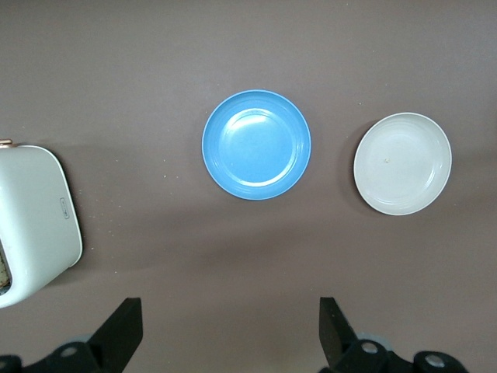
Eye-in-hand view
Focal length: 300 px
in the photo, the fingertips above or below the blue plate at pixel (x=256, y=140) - below
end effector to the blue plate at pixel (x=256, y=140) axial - 41 cm
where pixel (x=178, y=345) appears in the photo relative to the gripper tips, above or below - below
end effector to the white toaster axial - 28 cm
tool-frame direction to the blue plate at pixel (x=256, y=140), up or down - up
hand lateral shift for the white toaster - 30 cm to the left
